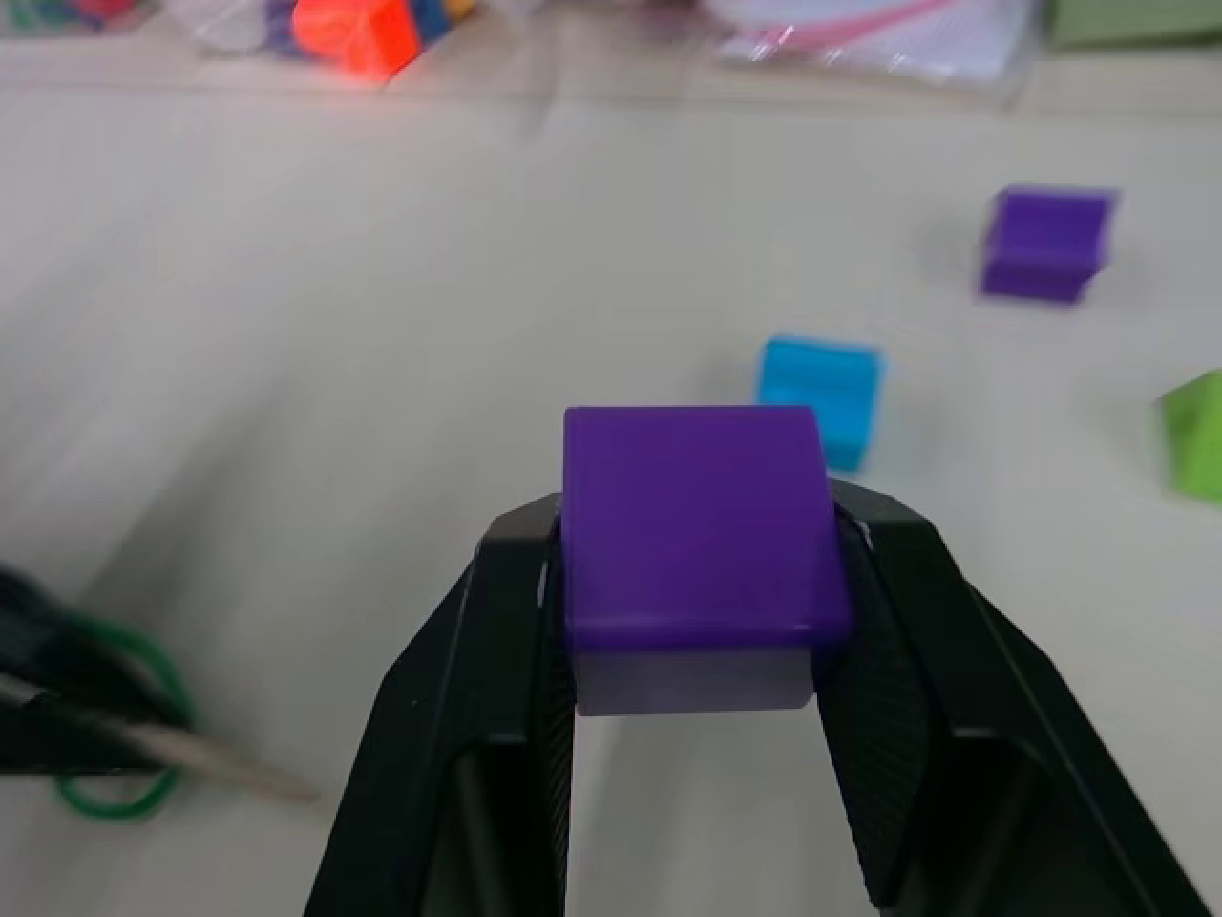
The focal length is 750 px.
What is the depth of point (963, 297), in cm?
24.1
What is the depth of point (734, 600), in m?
0.073
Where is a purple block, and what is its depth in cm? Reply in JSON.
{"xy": [695, 526], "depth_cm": 7.8}
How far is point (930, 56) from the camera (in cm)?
32.5
